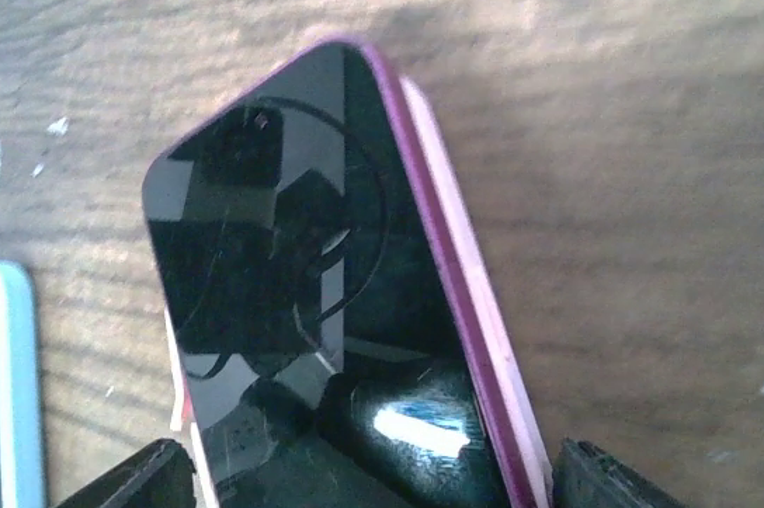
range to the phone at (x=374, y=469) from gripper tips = 0.001 m.
